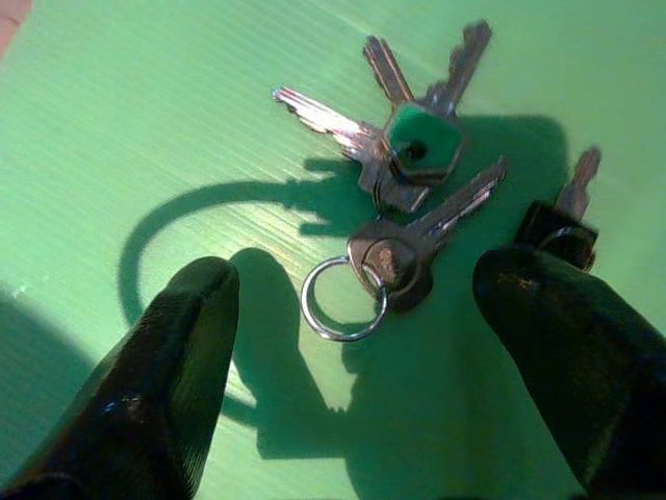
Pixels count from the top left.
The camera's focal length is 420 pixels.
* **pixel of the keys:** (393, 242)
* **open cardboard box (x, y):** no open cardboard box in view
